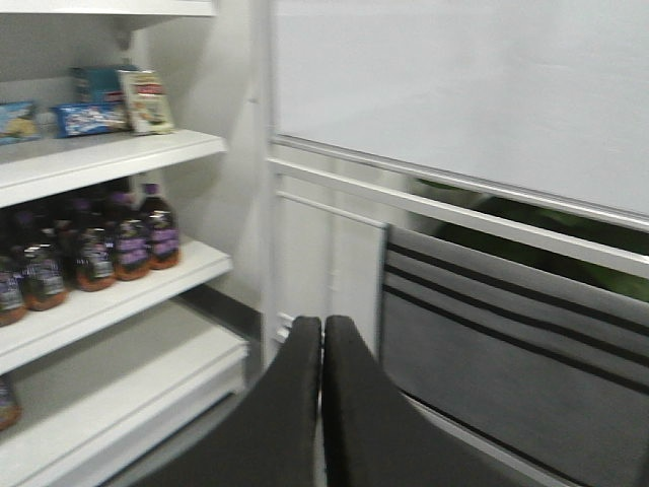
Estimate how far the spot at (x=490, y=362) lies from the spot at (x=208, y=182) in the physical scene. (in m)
approx. 1.093 m

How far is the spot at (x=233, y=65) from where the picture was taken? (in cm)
approx. 137.1 cm

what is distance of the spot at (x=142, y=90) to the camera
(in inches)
approx. 47.8 in

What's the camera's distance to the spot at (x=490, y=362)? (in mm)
approx. 748 mm

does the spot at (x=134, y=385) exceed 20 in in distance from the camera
yes

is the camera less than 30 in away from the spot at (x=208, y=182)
no

